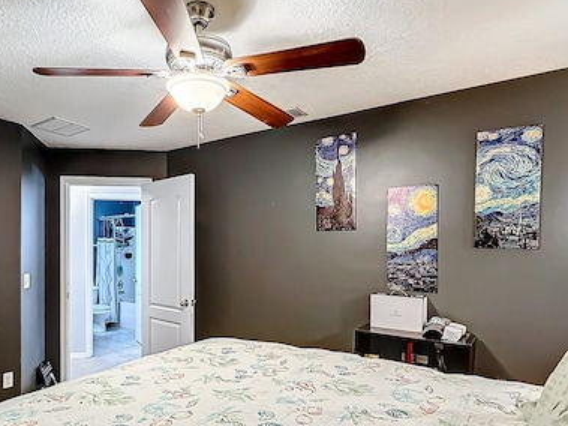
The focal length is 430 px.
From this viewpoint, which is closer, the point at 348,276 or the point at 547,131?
the point at 547,131

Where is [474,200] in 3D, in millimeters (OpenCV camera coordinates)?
(1124, -56, 2910)

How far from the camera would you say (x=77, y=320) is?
16.5 feet

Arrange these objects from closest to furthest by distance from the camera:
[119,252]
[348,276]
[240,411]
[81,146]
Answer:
[240,411] → [348,276] → [81,146] → [119,252]

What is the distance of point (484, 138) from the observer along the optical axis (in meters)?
2.90

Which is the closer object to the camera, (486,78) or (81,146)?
(486,78)

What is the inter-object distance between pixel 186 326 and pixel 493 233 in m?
2.36

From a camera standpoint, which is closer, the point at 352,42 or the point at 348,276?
the point at 352,42

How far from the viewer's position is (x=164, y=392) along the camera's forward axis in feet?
4.94

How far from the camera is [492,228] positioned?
112 inches

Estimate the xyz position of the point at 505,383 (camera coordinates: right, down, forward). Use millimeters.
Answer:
(873, 697, 1864)

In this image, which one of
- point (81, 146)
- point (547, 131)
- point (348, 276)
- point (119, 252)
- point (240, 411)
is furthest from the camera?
point (119, 252)

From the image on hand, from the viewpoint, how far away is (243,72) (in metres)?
1.73

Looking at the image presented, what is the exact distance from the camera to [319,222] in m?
3.42

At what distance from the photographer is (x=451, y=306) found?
9.63ft

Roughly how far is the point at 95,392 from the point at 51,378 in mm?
2689

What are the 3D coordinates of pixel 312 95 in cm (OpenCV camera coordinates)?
(15, -73, 292)

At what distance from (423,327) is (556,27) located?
66.1 inches

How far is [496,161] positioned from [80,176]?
334 cm

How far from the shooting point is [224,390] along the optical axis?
1.56 metres

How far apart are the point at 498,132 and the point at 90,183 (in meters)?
3.27

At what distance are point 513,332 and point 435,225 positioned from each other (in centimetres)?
76

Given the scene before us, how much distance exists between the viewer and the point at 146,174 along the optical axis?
4.16m
